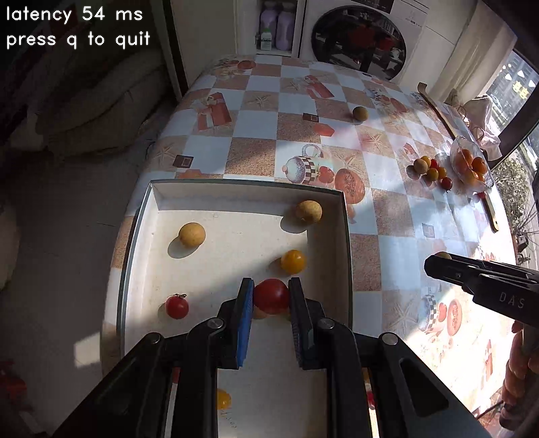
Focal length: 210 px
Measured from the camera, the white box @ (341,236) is 200 mm away.
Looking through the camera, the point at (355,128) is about 293 mm away.
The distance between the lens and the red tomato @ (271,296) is 107 mm.
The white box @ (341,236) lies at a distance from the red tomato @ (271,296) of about 119 mm.
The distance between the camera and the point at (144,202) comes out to 188 mm.
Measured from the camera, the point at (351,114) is 307 mm away.
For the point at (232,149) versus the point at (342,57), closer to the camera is the point at (232,149).
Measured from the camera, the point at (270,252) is 210 mm away.
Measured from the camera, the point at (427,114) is 348 mm away.
